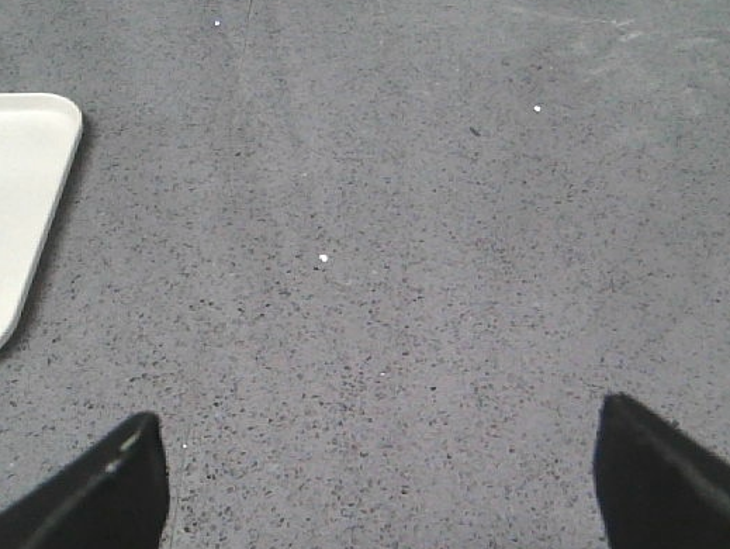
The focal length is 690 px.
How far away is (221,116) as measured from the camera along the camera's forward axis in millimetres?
484

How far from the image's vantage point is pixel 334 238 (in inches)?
16.11

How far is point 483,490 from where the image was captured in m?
0.310

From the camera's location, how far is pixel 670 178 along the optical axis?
44.1 cm

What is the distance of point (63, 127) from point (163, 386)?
0.727 ft

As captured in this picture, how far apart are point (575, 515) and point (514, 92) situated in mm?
311

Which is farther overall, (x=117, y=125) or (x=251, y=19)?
(x=251, y=19)

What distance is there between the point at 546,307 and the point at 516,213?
0.240 ft

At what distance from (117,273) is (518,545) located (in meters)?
0.255

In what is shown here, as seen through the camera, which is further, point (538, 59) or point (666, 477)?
point (538, 59)

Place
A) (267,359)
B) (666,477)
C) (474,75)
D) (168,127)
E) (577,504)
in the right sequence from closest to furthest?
(666,477), (577,504), (267,359), (168,127), (474,75)

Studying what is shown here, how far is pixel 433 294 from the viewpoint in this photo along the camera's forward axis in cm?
38.1

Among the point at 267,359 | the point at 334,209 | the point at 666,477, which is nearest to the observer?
the point at 666,477

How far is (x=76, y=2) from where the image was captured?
1.901 ft

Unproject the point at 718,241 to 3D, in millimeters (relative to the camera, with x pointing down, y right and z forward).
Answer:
(-20, 209, 405)

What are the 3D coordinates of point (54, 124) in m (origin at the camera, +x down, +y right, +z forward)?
(-0.101, -0.209, 0.473)

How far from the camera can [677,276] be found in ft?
1.274

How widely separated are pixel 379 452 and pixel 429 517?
1.46 inches

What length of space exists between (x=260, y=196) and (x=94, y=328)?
12.6cm

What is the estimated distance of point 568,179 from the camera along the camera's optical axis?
441 millimetres

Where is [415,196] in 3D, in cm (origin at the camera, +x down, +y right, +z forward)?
(-4.9, 3.2, 43.2)

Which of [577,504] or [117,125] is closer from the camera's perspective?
[577,504]

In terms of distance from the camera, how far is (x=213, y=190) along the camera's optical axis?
43.6 centimetres
